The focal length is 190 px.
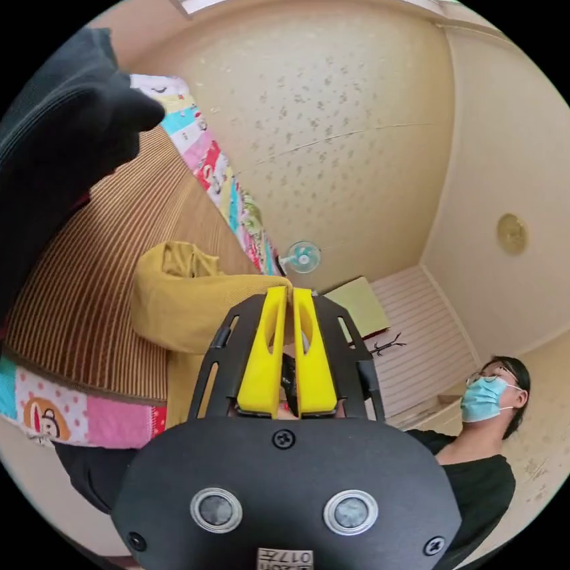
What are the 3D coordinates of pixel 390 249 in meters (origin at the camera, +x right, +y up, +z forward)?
(1.711, 0.594, 2.742)

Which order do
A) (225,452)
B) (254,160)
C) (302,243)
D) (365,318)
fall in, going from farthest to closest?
(365,318)
(302,243)
(254,160)
(225,452)

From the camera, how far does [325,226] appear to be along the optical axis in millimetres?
2149

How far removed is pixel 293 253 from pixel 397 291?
7.804 ft

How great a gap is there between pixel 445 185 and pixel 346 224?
5.190ft

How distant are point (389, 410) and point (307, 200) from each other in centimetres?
323.7

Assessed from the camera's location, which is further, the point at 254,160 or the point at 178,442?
the point at 254,160

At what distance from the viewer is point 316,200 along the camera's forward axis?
184.6 cm

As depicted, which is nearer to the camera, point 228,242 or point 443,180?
point 228,242

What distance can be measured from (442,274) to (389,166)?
7.315ft

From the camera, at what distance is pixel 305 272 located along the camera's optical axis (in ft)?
7.032

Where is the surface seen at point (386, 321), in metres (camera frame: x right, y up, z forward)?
(1.584, -0.568, 2.636)

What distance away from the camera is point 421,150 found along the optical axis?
1.433 metres

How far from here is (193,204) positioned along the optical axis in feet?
2.205

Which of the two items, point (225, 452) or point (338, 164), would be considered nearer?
point (225, 452)

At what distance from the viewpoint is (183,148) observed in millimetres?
682

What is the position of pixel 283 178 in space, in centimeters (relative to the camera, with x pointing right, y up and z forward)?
(-2.2, 98.8, 159.8)

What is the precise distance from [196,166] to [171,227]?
517 mm

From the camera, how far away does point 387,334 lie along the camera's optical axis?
2890mm

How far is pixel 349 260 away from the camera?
2774 millimetres

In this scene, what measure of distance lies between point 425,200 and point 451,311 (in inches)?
81.40

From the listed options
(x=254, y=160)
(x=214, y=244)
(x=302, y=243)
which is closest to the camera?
(x=214, y=244)

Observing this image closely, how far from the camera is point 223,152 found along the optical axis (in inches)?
50.38
